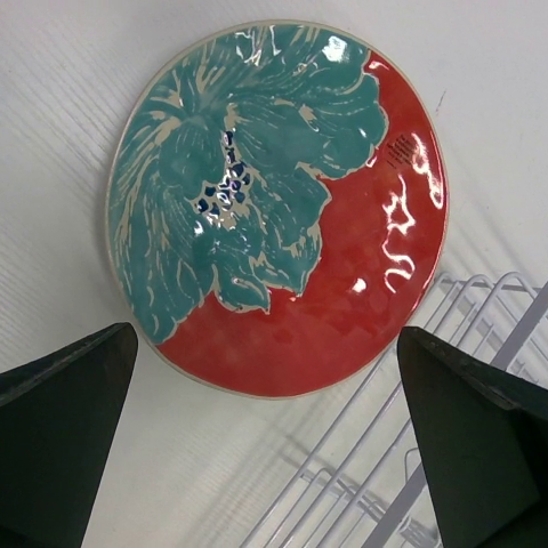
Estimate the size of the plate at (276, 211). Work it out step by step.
Physical size ≈ 20.8 cm
Edge pixels: (230, 390), (322, 26)
Size in pixels = √((322 - 230)² + (390 - 26)²) = 375 px
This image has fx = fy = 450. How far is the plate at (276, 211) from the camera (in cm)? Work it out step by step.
Distance from the camera = focal length · physical size / size in pixels = 450 · 20.8 / 375 = 25.0 cm
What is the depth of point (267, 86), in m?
0.24
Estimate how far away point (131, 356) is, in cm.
14.8
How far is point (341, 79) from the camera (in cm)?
25.5
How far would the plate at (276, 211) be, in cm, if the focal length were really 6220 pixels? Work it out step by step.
Distance from the camera = focal length · physical size / size in pixels = 6220 · 20.8 / 375 = 345.0 cm
